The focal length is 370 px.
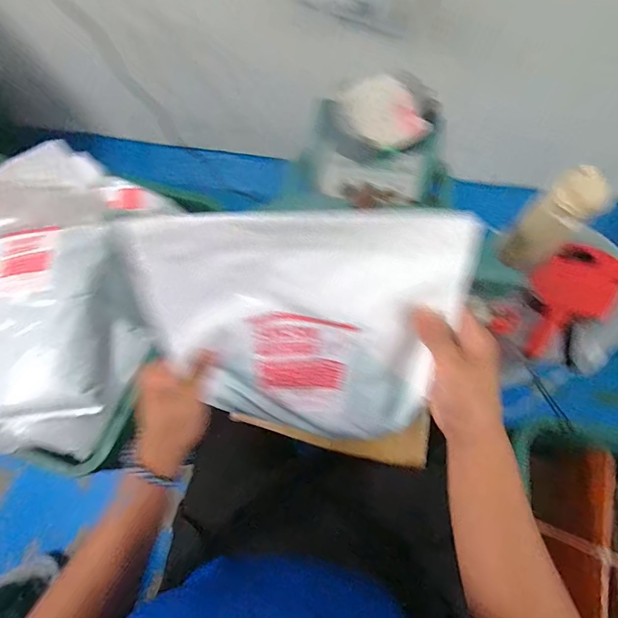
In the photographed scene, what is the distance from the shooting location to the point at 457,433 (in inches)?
11.74

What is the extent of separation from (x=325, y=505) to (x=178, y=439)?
223 mm

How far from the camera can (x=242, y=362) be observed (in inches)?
13.38

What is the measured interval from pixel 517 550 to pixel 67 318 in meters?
0.634

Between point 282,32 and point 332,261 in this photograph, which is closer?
point 332,261

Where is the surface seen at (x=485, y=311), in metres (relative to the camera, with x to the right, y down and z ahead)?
(0.227, 0.003, 0.472)

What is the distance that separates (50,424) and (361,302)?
0.506 m

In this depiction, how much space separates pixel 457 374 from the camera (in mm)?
296

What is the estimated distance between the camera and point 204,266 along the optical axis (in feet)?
0.891

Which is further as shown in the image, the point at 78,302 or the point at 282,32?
the point at 282,32

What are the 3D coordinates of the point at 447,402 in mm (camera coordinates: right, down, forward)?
(115, 77, 304)

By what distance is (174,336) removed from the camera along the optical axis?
306 millimetres

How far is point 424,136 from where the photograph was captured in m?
0.482

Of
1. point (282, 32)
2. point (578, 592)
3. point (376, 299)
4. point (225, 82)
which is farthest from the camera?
point (225, 82)

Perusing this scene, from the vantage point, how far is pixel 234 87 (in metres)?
1.293

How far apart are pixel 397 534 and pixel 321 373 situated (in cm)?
22.9

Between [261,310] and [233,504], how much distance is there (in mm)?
296

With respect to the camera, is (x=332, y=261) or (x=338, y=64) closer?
(x=332, y=261)

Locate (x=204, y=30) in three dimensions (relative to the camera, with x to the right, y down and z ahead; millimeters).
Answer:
(-318, -849, 1121)

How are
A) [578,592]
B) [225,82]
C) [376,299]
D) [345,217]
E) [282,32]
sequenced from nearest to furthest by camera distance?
[345,217], [376,299], [578,592], [282,32], [225,82]

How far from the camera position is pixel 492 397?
0.288 m

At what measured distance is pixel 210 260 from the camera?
0.269 metres

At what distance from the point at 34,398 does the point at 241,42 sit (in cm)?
118.1
